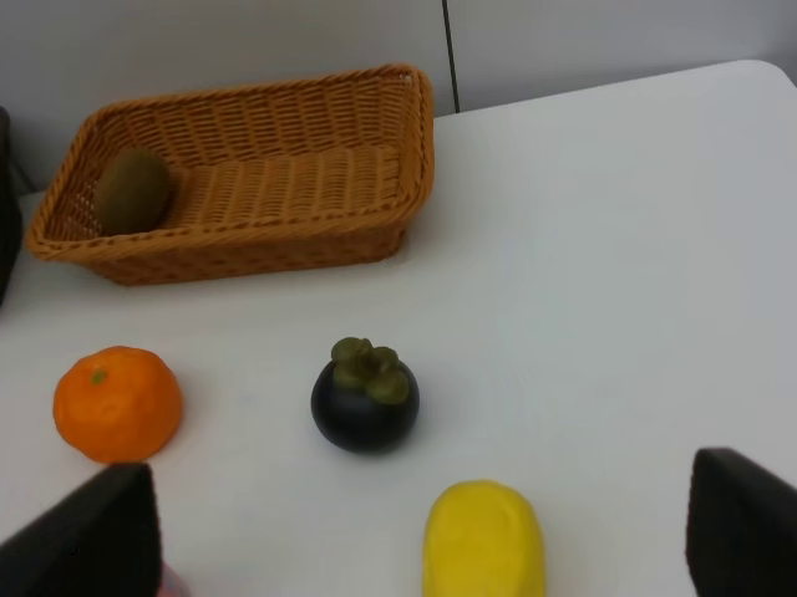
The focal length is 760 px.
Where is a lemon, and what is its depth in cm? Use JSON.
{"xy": [485, 541], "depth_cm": 33.5}
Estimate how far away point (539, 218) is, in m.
0.572
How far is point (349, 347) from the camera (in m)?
0.417
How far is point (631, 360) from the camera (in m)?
0.467
